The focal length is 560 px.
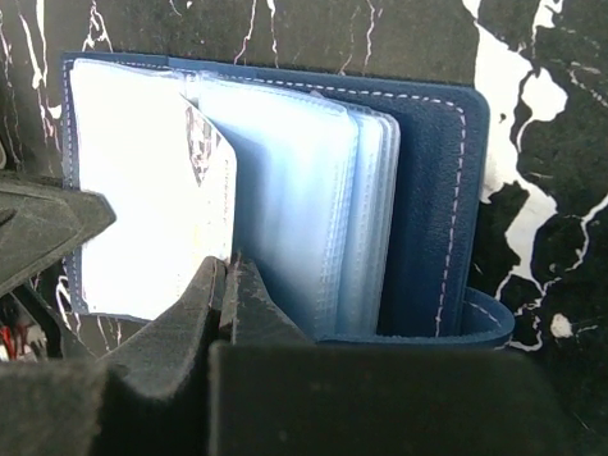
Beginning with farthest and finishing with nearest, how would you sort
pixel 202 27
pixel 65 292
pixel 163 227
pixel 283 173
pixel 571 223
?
pixel 65 292 > pixel 163 227 > pixel 202 27 > pixel 283 173 > pixel 571 223

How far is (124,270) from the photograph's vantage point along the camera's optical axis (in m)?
0.205

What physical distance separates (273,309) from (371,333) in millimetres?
36

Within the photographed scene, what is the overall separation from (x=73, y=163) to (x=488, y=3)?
157 mm

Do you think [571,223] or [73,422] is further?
[571,223]

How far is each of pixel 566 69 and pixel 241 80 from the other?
0.257ft

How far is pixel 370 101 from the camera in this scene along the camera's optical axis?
121 mm

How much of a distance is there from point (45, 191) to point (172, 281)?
0.186 ft

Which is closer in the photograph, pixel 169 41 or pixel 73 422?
pixel 73 422

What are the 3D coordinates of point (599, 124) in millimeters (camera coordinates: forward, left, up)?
(94, -48, 17)

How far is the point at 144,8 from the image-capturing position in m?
0.168

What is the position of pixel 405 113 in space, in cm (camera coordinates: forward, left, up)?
(11.6, -2.1, 2.4)

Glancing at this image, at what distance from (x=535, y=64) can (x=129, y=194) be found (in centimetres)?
13.9

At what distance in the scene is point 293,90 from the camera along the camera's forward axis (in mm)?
134

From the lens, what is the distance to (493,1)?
0.099 m

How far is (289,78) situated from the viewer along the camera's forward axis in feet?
0.440

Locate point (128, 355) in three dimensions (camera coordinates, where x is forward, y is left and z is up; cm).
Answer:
(8.1, 2.6, -1.9)

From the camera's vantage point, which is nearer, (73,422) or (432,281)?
(73,422)

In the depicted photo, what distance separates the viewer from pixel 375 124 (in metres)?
0.116

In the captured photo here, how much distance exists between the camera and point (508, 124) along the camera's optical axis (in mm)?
104

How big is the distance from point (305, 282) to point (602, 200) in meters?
0.064

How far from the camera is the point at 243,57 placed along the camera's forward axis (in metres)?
0.145

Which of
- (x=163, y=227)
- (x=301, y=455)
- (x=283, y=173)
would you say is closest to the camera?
(x=301, y=455)
